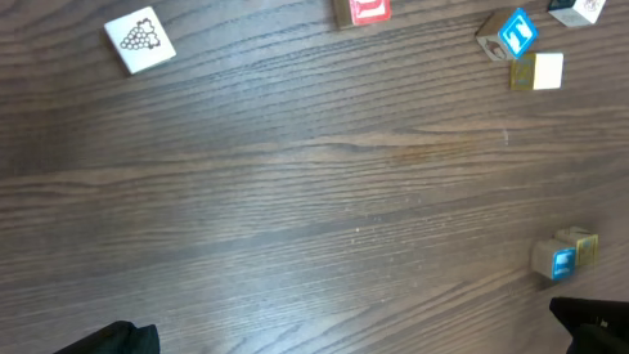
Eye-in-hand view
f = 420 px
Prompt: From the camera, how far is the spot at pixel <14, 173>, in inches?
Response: 11.2 inches

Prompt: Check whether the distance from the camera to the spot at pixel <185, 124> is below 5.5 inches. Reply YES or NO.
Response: NO

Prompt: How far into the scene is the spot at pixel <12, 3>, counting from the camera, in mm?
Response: 266 millimeters

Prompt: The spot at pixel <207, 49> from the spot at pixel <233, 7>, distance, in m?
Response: 0.034 meters

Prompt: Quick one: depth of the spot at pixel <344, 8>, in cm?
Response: 30.4 centimeters

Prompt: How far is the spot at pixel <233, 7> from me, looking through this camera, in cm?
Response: 30.1 centimeters

